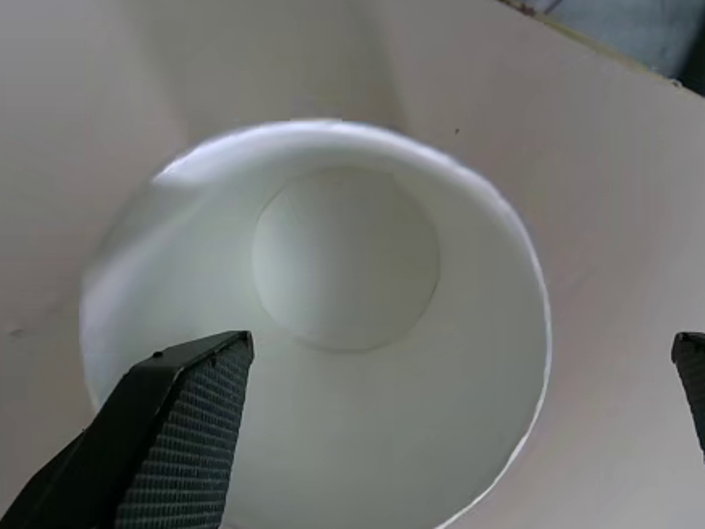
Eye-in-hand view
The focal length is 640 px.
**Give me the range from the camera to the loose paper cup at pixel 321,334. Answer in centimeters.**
18.2 centimetres

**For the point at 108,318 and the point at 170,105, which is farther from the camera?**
the point at 170,105

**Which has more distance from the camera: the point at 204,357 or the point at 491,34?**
the point at 491,34

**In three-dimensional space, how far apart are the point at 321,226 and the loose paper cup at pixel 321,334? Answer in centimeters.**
3.1 centimetres

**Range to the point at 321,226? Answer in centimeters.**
18.0 centimetres

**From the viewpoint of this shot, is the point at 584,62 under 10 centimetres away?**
no

